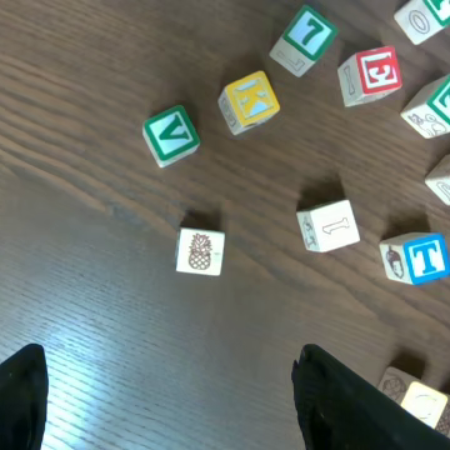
If the arm swaps the places of the red-lettered cube @ 369,74 and the pineapple block @ 199,248, which way does the red-lettered cube @ 369,74 travel in the image, right or left?
Answer:
left
To drag a cursor across this photo from the pineapple block @ 199,248 to the red-lettered cube @ 369,74, which way would you move the mouse, left or right?
Answer:
right
If the picture were flipped upside down, would the pineapple block @ 199,248 be above the red-lettered cube @ 369,74?
Answer:
yes
